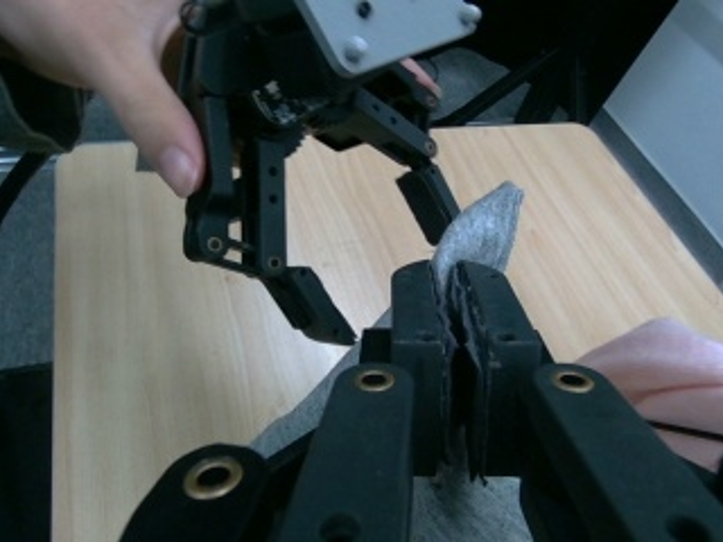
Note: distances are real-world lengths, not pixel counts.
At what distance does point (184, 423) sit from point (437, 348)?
0.964ft

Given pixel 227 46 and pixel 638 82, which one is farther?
pixel 638 82

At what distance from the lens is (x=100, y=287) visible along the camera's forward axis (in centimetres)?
37.4

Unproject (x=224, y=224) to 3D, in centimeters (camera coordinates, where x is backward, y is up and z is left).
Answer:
(-17.7, 1.6, 4.7)

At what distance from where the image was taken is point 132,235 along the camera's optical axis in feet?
1.33

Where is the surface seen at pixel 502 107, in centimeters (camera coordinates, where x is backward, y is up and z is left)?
(-165.9, 56.7, -49.0)

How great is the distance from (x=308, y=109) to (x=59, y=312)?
0.27 meters

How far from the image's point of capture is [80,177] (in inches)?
16.94

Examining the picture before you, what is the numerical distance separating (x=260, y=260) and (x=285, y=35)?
0.08 metres

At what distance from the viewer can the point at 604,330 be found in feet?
1.40

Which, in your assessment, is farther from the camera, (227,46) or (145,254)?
(145,254)

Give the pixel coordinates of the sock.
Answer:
(482,226)

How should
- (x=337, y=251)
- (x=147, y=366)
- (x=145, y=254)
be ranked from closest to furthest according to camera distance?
(x=147, y=366) < (x=145, y=254) < (x=337, y=251)

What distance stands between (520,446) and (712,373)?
172 millimetres

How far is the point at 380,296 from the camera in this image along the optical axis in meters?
0.41

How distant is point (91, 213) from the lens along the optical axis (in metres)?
0.41

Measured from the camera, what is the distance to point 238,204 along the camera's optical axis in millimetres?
183

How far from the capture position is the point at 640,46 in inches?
50.13
